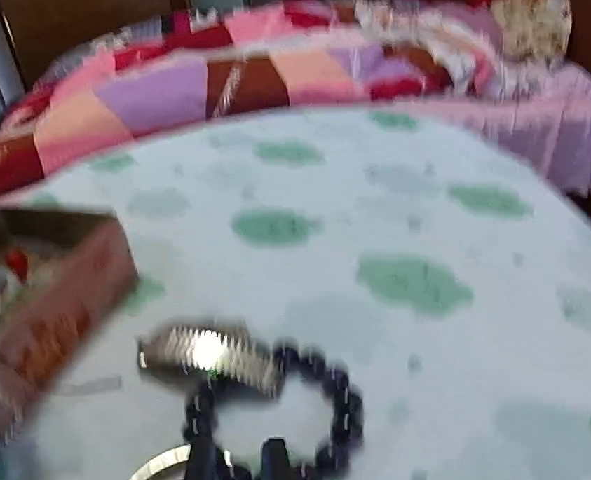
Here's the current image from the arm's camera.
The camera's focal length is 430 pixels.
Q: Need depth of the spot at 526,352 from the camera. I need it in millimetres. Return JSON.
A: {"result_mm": 194}
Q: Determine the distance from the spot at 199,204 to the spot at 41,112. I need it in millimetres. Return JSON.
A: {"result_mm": 1005}
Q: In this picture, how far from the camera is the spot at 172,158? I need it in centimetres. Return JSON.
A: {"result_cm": 42.0}
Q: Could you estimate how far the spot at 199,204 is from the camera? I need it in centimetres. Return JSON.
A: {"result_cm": 34.0}
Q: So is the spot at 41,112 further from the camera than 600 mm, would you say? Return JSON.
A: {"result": true}
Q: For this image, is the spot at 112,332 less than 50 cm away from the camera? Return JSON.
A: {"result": true}
